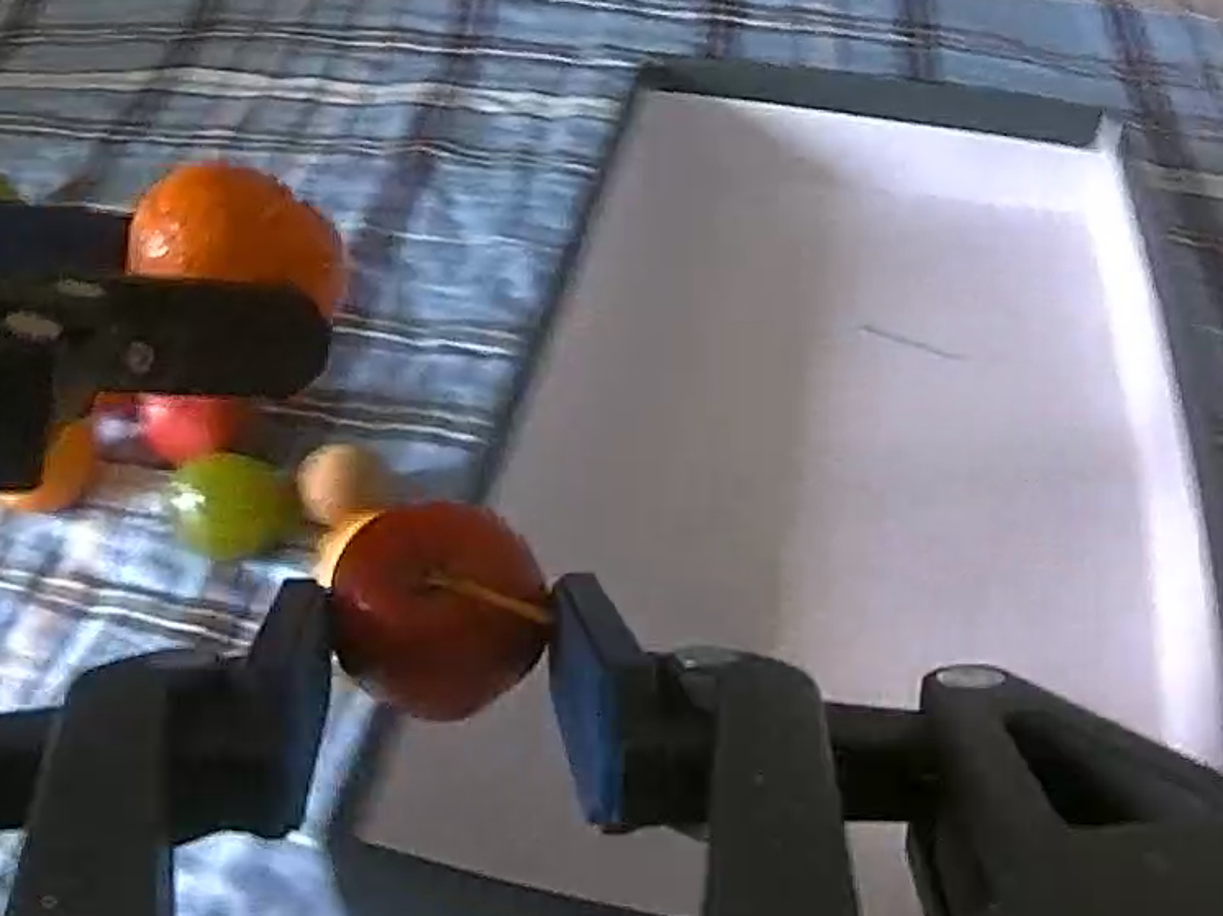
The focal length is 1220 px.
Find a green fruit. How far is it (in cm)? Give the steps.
Location: (233, 503)
Edges: (178, 521), (291, 493)
Apparent size = √((291 − 178)² + (521 − 493)²) = 116 px
Actual size ≈ 3.0 cm
Distance from the camera = focal length × actual size ÷ apparent size = 1220 × 3.0 ÷ 116 = 31.6 cm
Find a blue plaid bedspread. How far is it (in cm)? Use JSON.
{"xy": [348, 74], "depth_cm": 50.1}
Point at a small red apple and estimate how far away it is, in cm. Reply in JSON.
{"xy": [438, 631], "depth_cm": 12.1}
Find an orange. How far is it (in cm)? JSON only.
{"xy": [236, 241], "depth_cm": 19.9}
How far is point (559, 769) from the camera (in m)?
0.25
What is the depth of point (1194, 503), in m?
0.24
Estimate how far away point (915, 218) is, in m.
0.39
